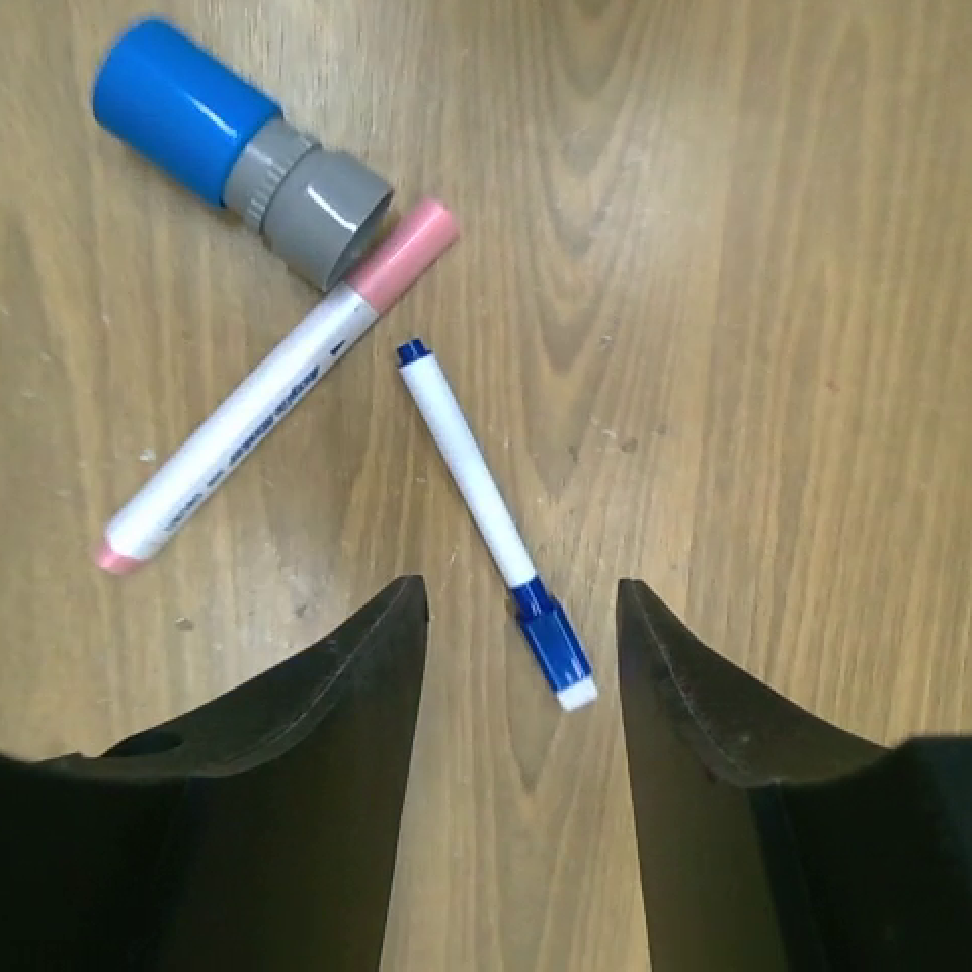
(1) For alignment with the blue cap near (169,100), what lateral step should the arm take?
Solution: left: 7.5 centimeters
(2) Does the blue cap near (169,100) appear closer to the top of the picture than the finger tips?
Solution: yep
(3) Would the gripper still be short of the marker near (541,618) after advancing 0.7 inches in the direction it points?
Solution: yep
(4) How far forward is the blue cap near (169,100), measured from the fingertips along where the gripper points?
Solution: about 8.8 centimeters
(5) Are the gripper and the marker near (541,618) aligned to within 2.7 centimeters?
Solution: nope
